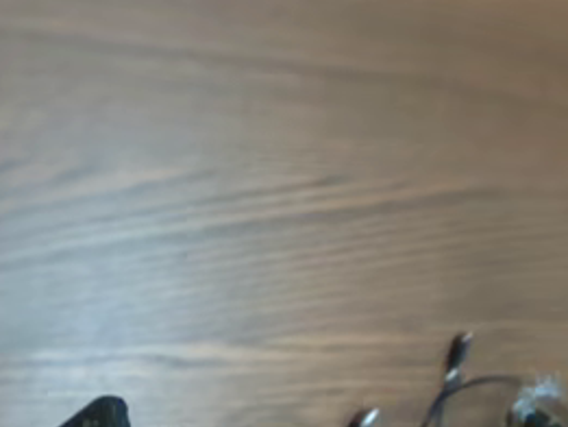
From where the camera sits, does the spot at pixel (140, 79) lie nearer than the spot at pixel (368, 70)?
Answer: yes
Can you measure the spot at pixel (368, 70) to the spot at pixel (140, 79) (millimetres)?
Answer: 196 mm
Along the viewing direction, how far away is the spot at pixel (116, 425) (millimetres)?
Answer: 92 mm
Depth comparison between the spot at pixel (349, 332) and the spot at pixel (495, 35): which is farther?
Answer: the spot at pixel (495, 35)
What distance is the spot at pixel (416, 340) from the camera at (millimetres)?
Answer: 554 mm
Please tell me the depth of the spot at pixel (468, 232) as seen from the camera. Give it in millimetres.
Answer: 601 mm
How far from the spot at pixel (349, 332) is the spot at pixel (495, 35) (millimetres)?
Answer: 333 mm
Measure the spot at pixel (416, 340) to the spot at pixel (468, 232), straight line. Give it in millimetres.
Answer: 111 mm
